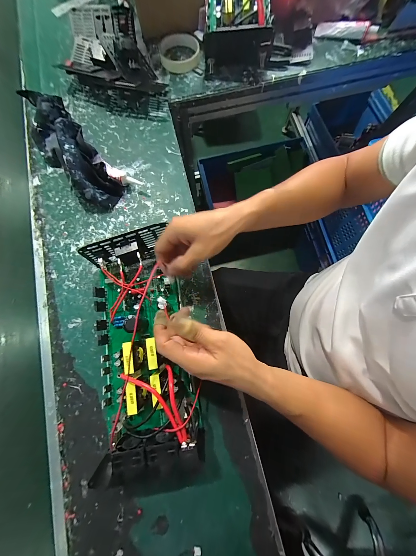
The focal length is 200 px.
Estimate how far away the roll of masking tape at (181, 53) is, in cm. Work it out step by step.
Edge pixels: (159, 53), (200, 53)
True size ~ 8.8 cm
Size in pixels = 200 - 159 = 41 px
Distance from the camera = focal length * true size / size in pixels = 200 * 8.8 / 41 = 42.9 cm
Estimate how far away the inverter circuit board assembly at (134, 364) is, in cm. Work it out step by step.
Edge pixels: (137, 229), (146, 481)
True size ~ 35.3 cm
Size in pixels = sqrt((146 - 137)**2 + (481 - 229)**2) = 252 px
Distance from the camera = focal length * true size / size in pixels = 200 * 35.3 / 252 = 28.0 cm
